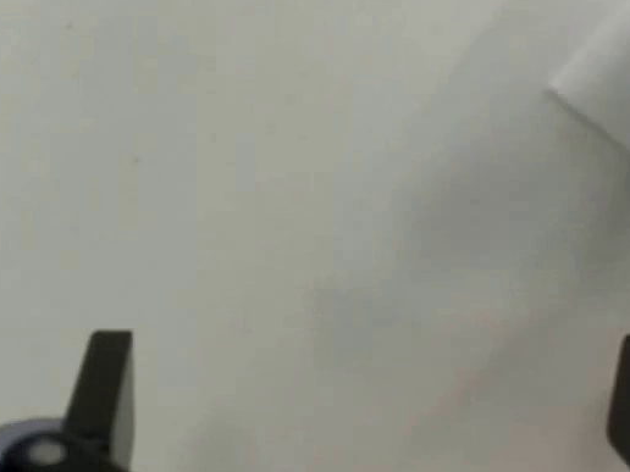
What distance separates the spot at (226,361) from the spot at (206,20) (centimetres)? Just the number. -> 8.1
Let me know the depth of the spot at (226,361). Give it in centimetres. Just the number. -> 21.5
Is the spot at (348,366) nearer than 40cm to the camera or not? Write 1 for yes and 0 for no. -> 1
